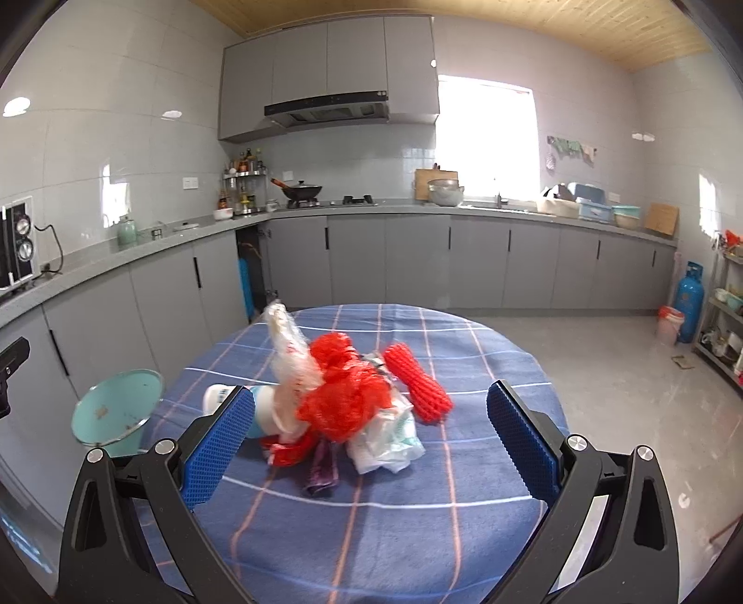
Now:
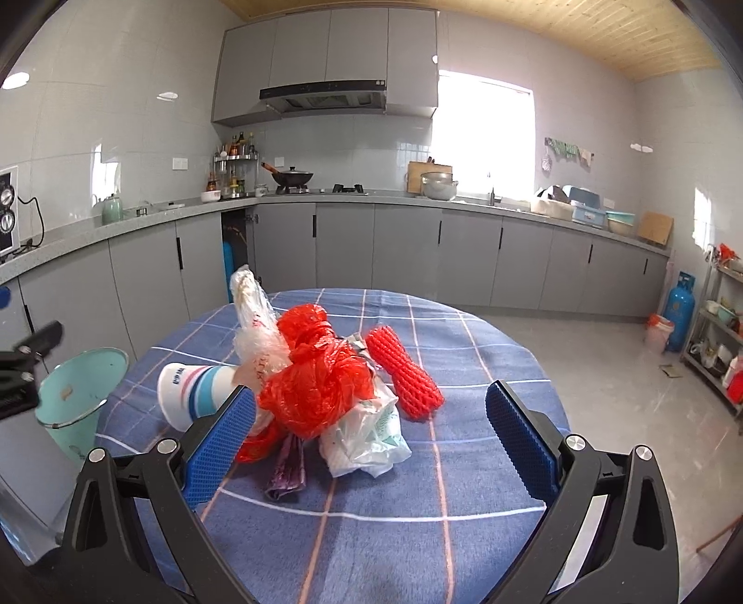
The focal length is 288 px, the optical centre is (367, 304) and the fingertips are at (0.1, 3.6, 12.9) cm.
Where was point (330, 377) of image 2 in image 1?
[356, 393]
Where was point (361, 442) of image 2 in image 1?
[382, 443]
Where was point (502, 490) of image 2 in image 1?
[503, 481]
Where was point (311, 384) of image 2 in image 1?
[341, 399]
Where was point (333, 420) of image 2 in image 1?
[359, 427]
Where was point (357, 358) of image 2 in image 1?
[378, 375]
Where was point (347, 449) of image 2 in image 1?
[371, 449]
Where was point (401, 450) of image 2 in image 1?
[416, 449]
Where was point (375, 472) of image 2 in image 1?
[395, 469]
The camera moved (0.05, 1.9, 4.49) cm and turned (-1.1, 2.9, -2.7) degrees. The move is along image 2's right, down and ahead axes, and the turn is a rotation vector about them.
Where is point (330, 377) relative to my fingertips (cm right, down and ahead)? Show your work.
In image 1: (356, 393)
Lens distortion: small
Without the rotation = (356, 393) rotated by (1.1, -2.9, 2.7) degrees = (337, 386)
Parallax in y = 386 − 377 = 9 px, too small to triangulate
Depth by eye ≈ 18.1 cm
Right of the camera = (x − centre x) × depth / focal length = (330 − 367) × 18.1 / 288 = -2.3 cm
Down from the camera = (y − centre y) × depth / focal length = (377 − 304) × 18.1 / 288 = 4.6 cm
From the fingertips = (right, down, depth) − fingertips = (-2.3, 4.6, 18.1) − (0.1, 3.6, 12.9) = (-2.4, 1.0, 5.2) cm
Would closing now pinch that exact spot? no
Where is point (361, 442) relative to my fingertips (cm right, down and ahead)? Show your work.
In image 1: (382, 443)
Lens distortion: small
Without the rotation = (382, 443) rotated by (1.1, -2.9, 2.7) degrees = (361, 436)
Parallax in y = 436 − 442 = -6 px, too small to triangulate
Depth by eye ≈ 18.8 cm
Right of the camera ≈ -0.5 cm
Down from the camera ≈ 9.7 cm
From the fingertips = (right, down, depth) − fingertips = (-0.5, 9.7, 18.8) − (0.1, 3.6, 12.9) = (-0.6, 6.1, 5.9) cm
Would closing now pinch that exact spot? no
